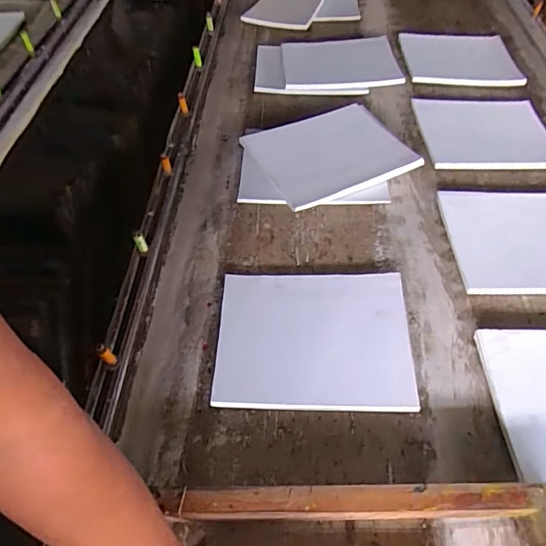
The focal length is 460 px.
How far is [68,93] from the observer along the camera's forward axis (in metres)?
1.613

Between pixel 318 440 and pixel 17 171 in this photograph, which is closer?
pixel 318 440

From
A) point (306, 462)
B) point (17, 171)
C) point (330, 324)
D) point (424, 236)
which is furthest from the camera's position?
point (17, 171)

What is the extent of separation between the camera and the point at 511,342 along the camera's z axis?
60.6 centimetres

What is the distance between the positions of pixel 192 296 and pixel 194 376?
13.1 centimetres

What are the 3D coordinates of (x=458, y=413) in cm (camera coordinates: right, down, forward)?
(24.1, 18.2, 57.1)

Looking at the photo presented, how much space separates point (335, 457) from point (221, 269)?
0.330 m

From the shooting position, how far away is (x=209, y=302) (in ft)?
2.277

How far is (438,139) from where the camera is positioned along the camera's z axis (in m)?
1.001

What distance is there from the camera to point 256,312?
0.671 m

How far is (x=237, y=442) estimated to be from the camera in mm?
571

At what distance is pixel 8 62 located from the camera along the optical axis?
1097mm

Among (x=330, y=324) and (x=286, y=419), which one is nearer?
(x=286, y=419)

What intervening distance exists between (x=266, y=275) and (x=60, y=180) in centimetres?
104.1

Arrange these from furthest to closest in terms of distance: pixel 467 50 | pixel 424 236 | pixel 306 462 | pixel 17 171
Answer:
1. pixel 17 171
2. pixel 467 50
3. pixel 424 236
4. pixel 306 462

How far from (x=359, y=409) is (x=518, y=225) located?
0.428m

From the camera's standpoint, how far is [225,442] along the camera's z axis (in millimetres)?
572

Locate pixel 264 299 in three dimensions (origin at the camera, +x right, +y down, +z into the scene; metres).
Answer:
(-0.011, 0.040, 0.681)

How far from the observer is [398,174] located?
32.02 inches

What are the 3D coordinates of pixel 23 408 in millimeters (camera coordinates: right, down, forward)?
(-159, 87, 311)

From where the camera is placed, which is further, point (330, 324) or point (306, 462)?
point (330, 324)

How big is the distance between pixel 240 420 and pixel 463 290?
383 millimetres

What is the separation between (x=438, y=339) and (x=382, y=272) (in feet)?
0.436
